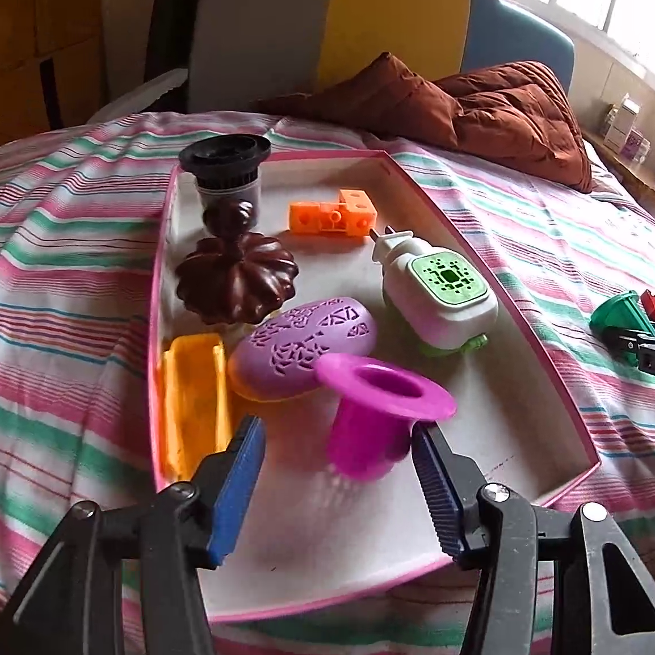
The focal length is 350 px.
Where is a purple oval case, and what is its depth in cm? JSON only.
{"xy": [271, 366], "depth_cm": 14.1}
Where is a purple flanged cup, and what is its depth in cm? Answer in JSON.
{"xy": [356, 446], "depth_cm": 12.1}
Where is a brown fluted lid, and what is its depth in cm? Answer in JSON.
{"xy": [240, 274], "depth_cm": 15.9}
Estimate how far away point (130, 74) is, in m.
0.88
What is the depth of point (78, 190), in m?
0.27
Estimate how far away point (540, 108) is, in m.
0.44
